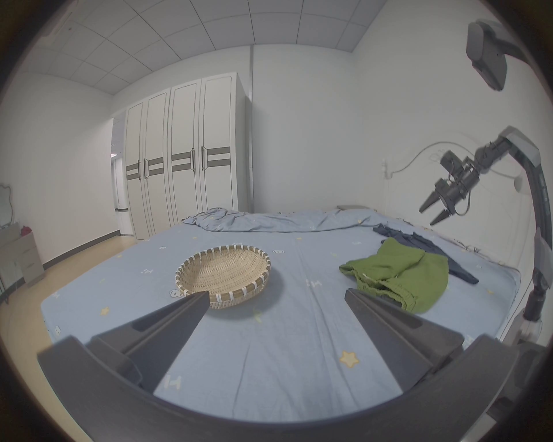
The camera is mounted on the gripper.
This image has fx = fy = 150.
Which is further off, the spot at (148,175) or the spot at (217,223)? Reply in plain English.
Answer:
Comparing the spot at (148,175) with the spot at (217,223), the object at greater depth is the spot at (148,175).
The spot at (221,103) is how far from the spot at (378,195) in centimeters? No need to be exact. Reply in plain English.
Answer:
The straight-line distance between the spot at (378,195) and the spot at (221,103) is 198 centimetres.
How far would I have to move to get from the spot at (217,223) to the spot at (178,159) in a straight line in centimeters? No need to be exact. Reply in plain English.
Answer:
Measured in 3D, the distance from the spot at (217,223) to the spot at (178,159) is 98 centimetres.
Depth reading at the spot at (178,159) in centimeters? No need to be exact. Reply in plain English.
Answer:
The spot at (178,159) is at a depth of 132 centimetres.
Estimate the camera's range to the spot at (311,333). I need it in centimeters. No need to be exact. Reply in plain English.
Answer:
Judging by eye, the spot at (311,333) is 26 centimetres from the camera.
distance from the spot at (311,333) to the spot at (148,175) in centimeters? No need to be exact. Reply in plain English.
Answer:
The 3D distance between the spot at (311,333) and the spot at (148,175) comes to 205 centimetres.
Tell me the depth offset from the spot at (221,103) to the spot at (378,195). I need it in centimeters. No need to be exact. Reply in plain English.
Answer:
How much farther the spot at (378,195) is than the spot at (221,103) from the camera: 34 centimetres.
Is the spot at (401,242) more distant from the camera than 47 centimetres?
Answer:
Yes
